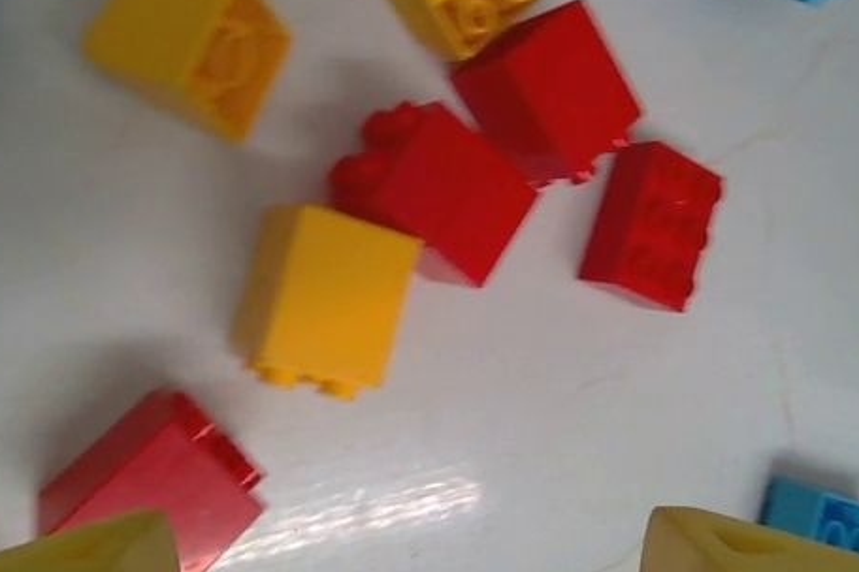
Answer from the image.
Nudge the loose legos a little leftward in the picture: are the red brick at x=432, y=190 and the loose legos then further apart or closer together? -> closer together
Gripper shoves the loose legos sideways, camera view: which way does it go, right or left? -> right
